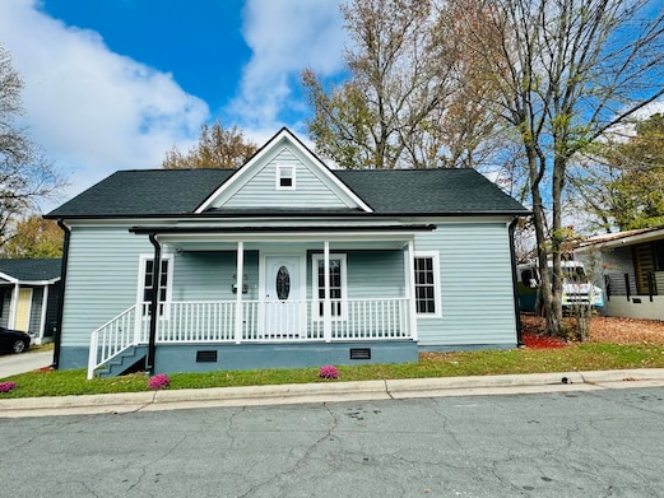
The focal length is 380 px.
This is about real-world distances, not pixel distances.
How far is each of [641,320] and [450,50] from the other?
14.0 meters

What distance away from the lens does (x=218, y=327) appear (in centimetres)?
913

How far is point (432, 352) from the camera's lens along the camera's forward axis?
33.5 feet

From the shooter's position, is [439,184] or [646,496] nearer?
[646,496]

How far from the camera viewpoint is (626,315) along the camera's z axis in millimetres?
16614

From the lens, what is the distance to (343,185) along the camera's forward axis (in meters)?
11.2

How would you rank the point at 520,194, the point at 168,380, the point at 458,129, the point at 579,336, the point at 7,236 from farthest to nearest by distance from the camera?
the point at 7,236 > the point at 458,129 > the point at 520,194 > the point at 579,336 > the point at 168,380

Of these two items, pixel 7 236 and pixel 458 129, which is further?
pixel 7 236

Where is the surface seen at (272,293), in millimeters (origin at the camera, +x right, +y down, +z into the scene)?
(-1692, 1258, 10427)

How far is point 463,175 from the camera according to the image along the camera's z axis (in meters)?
13.8

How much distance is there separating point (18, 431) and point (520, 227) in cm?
2041

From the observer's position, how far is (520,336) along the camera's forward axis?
10.5m

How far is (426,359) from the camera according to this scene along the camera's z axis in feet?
29.6

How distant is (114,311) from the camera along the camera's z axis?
1017 centimetres

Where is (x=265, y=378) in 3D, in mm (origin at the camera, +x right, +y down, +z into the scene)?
(-1316, 2568, 7297)

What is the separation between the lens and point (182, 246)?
32.2ft

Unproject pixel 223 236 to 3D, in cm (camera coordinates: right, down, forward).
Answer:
(-259, -30, 887)

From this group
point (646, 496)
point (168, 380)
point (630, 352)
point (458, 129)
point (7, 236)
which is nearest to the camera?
point (646, 496)

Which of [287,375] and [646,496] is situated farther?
[287,375]

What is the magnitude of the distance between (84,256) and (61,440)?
705 centimetres

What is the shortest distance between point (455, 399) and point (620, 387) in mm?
3029

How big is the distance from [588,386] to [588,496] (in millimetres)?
4643

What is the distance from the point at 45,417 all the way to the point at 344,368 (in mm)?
5346
